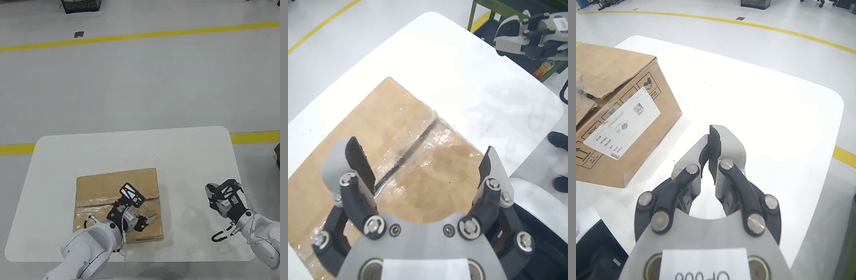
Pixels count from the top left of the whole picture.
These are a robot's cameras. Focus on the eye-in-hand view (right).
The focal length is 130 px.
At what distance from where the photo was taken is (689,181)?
80 millimetres

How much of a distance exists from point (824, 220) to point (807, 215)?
0.731 m

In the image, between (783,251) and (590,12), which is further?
(590,12)

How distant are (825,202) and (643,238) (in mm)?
1040

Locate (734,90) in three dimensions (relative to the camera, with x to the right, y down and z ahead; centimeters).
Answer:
(5.3, -14.9, 38.3)

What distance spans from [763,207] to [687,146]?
0.269 meters

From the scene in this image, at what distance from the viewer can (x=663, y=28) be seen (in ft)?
6.345

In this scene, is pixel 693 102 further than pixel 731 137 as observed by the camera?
Yes

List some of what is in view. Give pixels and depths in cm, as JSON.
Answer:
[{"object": "brown cardboard box", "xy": [612, 105], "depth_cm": 18.6}, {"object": "white label", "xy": [622, 124], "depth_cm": 21.5}]

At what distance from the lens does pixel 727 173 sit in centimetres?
8.4

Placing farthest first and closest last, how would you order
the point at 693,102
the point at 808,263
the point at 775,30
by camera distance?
the point at 775,30
the point at 808,263
the point at 693,102

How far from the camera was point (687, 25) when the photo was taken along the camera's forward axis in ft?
6.239

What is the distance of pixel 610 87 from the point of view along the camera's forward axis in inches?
7.24

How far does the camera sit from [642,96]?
0.738ft

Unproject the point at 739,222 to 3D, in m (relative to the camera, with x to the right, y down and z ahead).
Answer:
(0.011, 0.040, 0.061)

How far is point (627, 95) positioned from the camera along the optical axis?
0.200 m

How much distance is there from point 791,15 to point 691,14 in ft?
5.507

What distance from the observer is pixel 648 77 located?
22.0 centimetres
